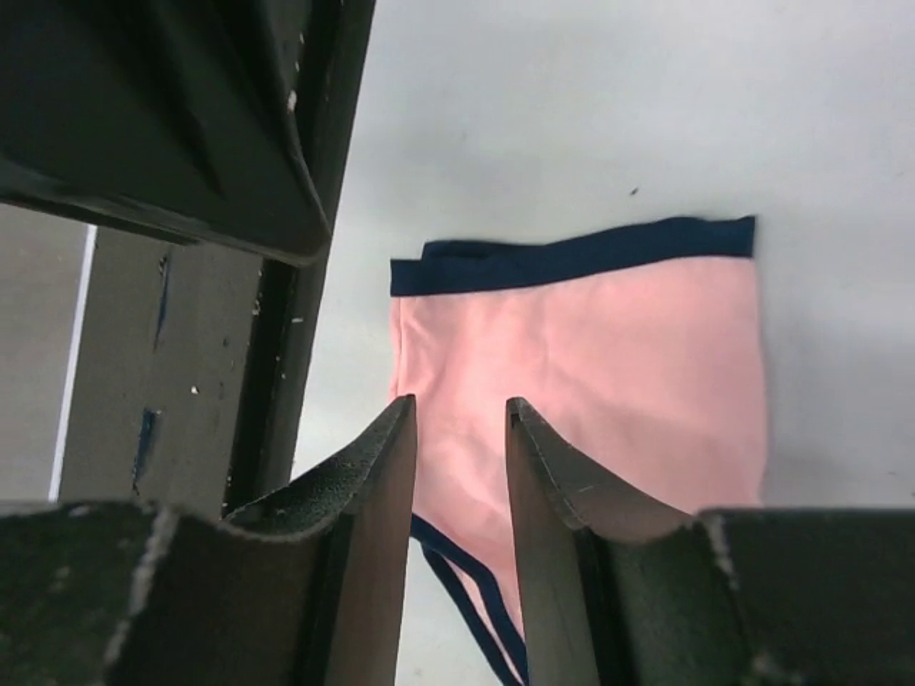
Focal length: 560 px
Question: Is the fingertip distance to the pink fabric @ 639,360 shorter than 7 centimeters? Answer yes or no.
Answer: no

